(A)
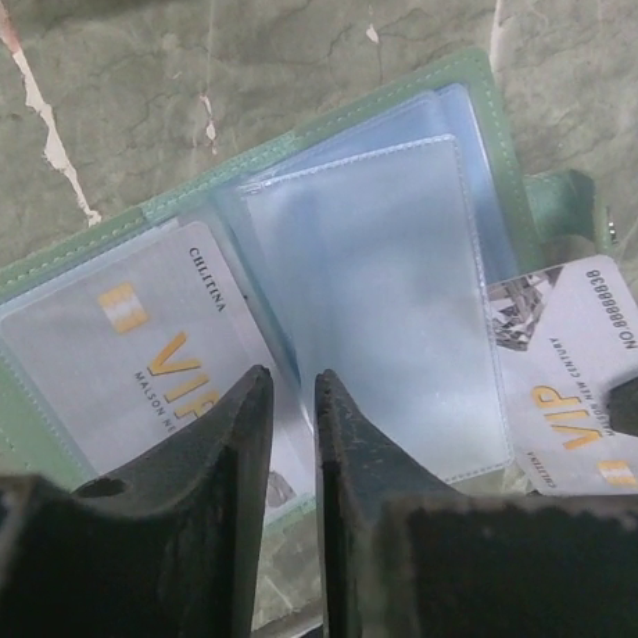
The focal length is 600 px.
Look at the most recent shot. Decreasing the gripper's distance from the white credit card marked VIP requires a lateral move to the right.
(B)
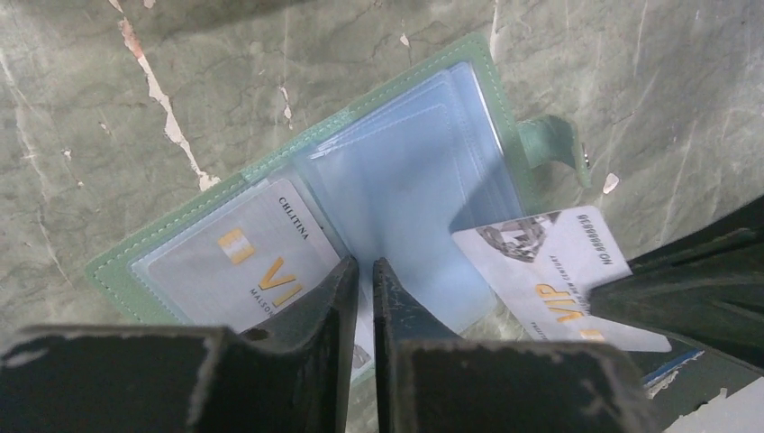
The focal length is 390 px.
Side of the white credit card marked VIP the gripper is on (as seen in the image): left
